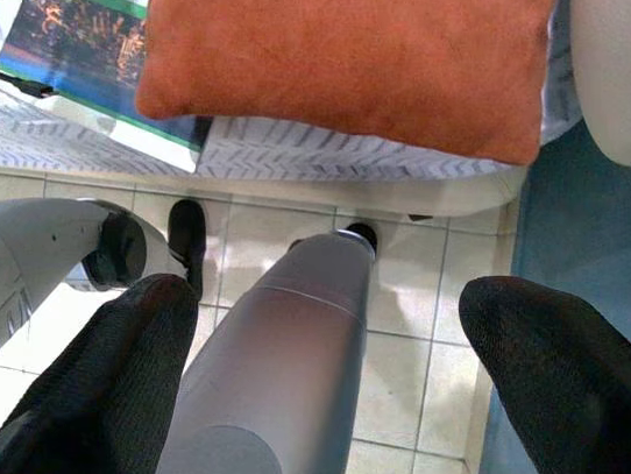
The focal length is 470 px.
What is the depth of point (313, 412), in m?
0.194
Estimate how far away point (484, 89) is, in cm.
24.7
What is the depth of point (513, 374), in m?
0.086
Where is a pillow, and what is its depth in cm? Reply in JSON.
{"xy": [434, 65], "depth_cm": 24.1}
